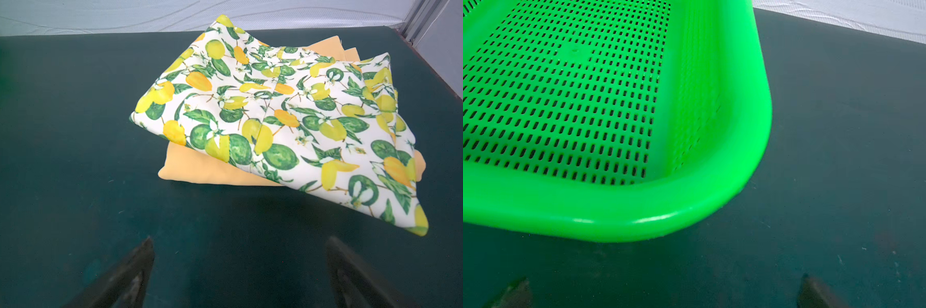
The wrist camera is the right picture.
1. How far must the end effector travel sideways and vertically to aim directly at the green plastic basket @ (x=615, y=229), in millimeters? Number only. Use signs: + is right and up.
-13, +32
